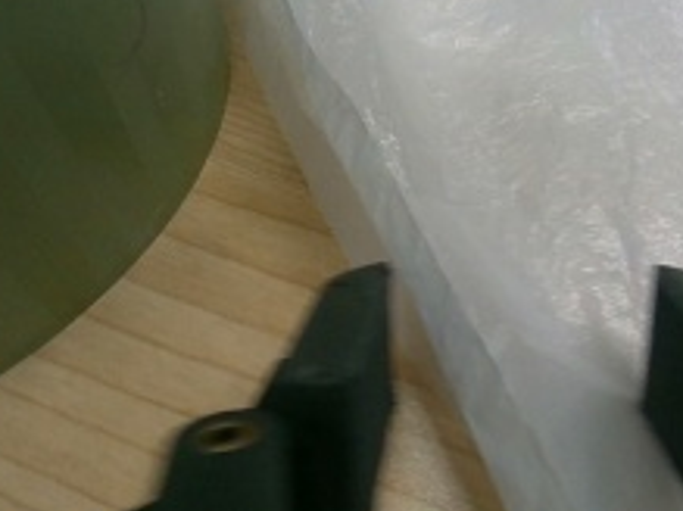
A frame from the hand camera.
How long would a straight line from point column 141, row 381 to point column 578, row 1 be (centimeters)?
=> ~12.1 cm
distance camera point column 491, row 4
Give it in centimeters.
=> ~15.4 cm
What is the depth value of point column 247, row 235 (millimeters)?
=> ~130 mm
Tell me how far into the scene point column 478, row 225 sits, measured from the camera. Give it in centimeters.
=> ~10.7 cm
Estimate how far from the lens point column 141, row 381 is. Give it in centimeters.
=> ~11.6 cm
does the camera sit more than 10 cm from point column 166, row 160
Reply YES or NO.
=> YES
